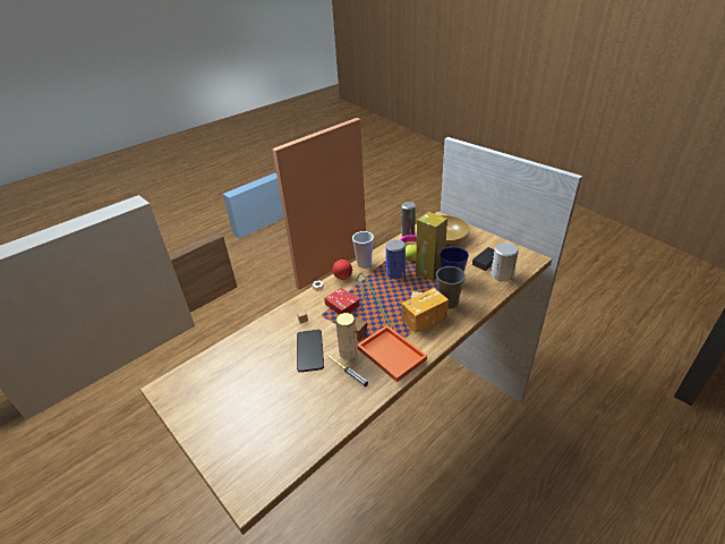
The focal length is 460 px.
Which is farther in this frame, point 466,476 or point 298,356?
point 466,476

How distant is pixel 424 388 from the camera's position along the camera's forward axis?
219.8 centimetres

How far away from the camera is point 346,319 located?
1.20m

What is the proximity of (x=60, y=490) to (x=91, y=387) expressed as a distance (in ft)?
1.79

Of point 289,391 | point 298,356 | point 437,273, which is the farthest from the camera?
point 437,273

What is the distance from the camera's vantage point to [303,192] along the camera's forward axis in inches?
99.53

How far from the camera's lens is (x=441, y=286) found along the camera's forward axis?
136.4cm

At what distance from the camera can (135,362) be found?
2.42 m

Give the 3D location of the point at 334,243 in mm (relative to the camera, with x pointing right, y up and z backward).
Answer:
(-176, 183, -2887)

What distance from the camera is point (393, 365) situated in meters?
1.24

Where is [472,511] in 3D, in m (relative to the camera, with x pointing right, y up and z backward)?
(0.419, -0.909, -1.728)

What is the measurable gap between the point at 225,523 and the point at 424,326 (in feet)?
3.72

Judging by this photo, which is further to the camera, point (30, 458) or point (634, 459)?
point (30, 458)

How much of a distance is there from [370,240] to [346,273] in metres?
0.14

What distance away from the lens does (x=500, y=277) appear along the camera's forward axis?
149.5cm

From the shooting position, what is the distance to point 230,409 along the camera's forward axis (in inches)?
45.41

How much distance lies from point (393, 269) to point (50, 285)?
1.54 metres
